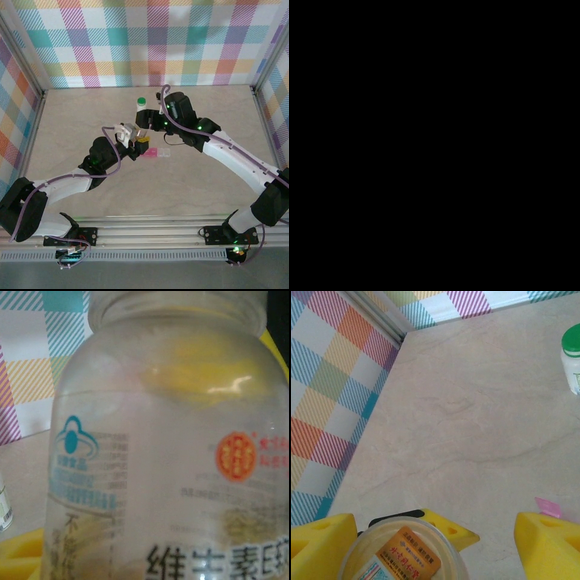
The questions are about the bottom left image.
Query: how far point column 210, row 508 from point column 112, row 514
(in centimeters)
Result: Close to 2.0 centimeters.
Query: distance from point column 31, row 347 to point column 279, row 323 in centimeters?
Result: Approximately 49.0 centimeters.
Query: Estimate the distance from the camera to point column 112, row 514. (in centimeters)
Result: Point column 112, row 514 sits about 5.0 centimeters away.
